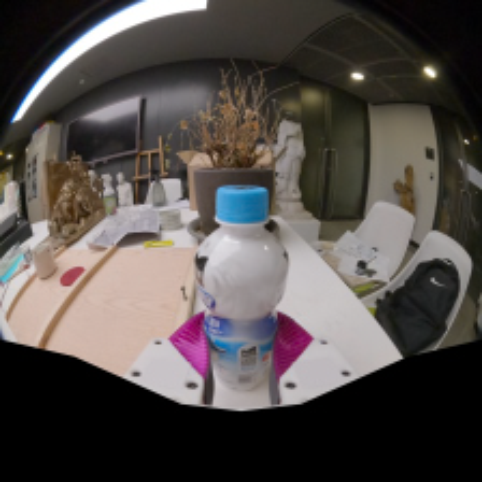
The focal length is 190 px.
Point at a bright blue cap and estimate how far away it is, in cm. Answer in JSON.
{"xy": [244, 205], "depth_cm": 8.8}
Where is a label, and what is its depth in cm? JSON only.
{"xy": [242, 345], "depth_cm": 10.3}
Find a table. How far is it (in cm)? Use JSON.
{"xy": [119, 302], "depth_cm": 27.4}
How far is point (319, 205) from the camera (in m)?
3.133
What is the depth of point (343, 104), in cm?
241.7
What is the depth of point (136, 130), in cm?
190.7
